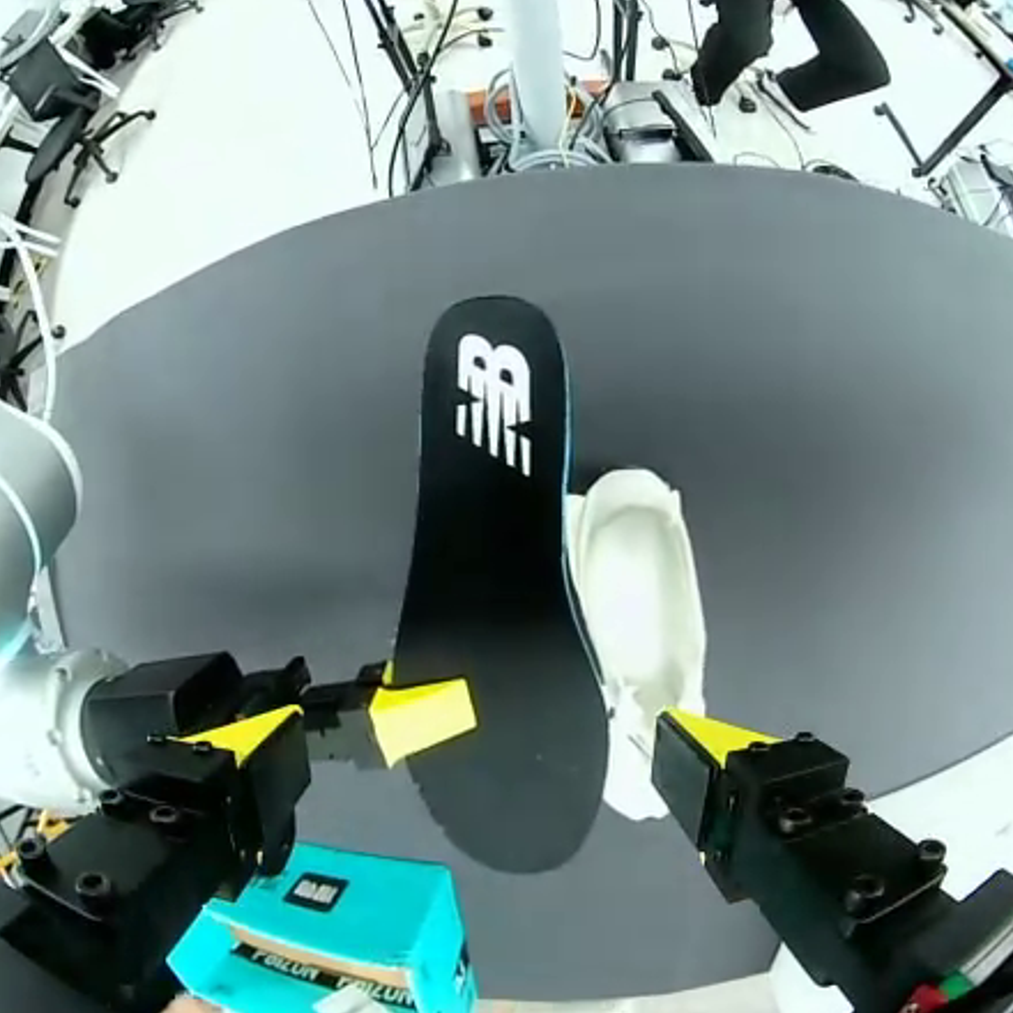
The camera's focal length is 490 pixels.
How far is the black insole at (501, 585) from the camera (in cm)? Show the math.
Physical span ≈ 6.2 cm
Endpoints: (406, 596), (568, 578)
Apparent span = √((568 - 406)² + (596 - 578)²) = 163 px
Depth = focal length × physical span / apparent span = 490 × 6.2 / 163 = 18.6 cm
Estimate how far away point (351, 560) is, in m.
0.43
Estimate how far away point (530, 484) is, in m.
0.18
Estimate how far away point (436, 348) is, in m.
0.19
